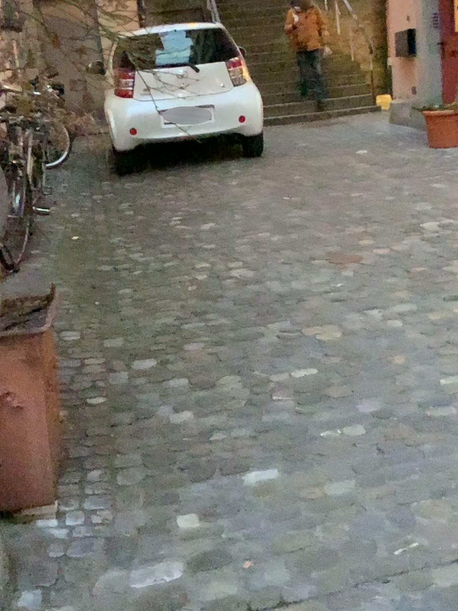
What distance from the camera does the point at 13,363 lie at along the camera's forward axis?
227 centimetres

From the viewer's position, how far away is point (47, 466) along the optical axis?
2476 mm

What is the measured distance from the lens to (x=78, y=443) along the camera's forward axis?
2.90m

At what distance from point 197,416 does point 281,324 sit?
0.92 meters

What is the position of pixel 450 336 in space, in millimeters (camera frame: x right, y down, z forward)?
(933, 129, 3398)

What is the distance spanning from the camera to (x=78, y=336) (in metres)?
3.95

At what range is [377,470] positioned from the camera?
2.47m

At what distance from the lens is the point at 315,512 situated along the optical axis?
7.54 feet

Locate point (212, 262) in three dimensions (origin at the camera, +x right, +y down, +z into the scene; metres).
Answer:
(-0.10, -0.26, 4.91)

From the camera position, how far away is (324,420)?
2.84 metres

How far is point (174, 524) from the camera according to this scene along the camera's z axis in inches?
92.4

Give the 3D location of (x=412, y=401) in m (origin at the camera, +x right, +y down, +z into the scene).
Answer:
(0.65, 0.34, 2.89)

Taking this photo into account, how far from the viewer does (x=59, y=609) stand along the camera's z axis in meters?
2.03
